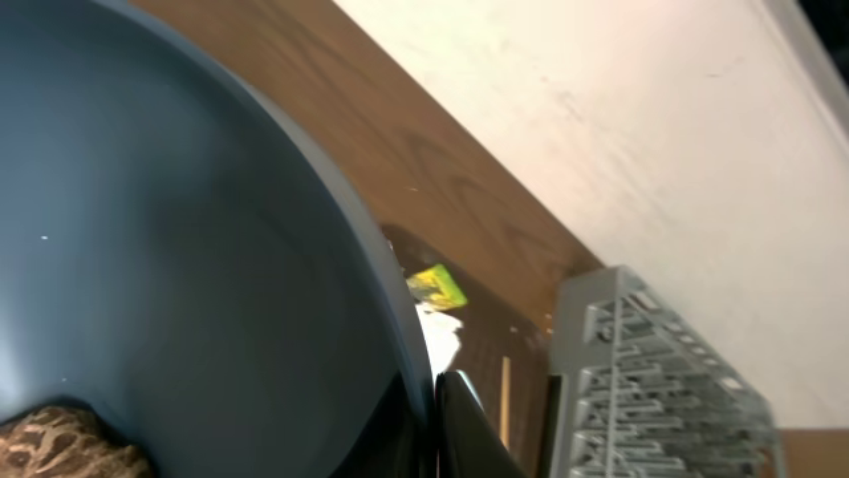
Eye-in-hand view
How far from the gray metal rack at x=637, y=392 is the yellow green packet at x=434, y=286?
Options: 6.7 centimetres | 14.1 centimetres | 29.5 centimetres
29.5 centimetres
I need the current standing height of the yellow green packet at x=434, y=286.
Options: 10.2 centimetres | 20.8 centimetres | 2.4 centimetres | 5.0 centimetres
2.4 centimetres
